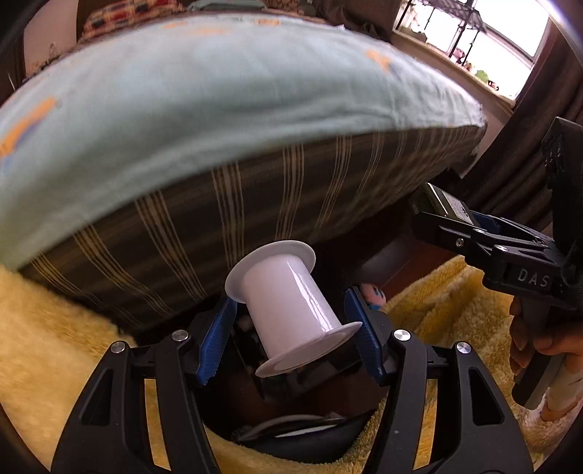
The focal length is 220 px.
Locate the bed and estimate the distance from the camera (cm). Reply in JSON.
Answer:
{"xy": [219, 109], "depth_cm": 8.8}

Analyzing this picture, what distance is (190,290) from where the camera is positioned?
0.553ft

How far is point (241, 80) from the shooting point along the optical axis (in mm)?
89

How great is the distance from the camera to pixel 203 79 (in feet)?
0.265

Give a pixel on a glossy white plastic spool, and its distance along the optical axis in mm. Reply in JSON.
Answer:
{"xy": [288, 303], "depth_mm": 84}

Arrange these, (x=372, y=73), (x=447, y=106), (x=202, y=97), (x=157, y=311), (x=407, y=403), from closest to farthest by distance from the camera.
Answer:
(x=407, y=403), (x=202, y=97), (x=372, y=73), (x=157, y=311), (x=447, y=106)

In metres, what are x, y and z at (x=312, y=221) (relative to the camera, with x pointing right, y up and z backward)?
(0.016, 0.011, -0.184)

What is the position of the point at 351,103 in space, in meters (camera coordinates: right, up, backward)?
(0.039, 0.087, -0.127)

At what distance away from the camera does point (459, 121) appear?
9.62 inches

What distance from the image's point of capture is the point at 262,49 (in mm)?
102

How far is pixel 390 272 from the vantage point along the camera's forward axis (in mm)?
596

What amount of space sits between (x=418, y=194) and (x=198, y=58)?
0.165 m

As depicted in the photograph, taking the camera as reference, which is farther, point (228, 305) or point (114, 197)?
point (228, 305)

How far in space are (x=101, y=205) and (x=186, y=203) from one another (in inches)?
1.69

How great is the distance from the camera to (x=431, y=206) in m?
0.130

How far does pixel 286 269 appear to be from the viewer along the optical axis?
94 millimetres

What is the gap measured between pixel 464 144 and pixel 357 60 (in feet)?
1.303

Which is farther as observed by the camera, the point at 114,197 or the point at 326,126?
the point at 326,126

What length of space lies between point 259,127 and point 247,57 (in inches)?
1.83
